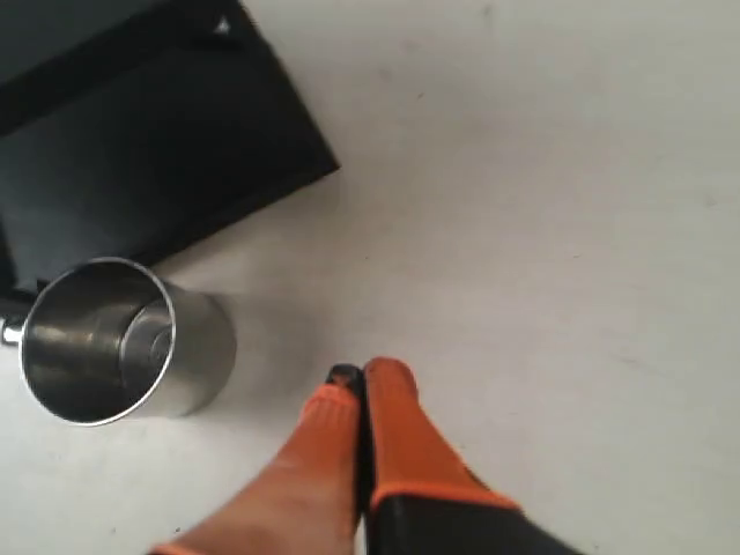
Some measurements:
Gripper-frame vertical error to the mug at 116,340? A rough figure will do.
Move the gripper 11 centimeters down.
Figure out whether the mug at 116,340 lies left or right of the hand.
It's left for the mug at 116,340.
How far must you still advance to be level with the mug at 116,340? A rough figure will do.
22 centimeters forward.
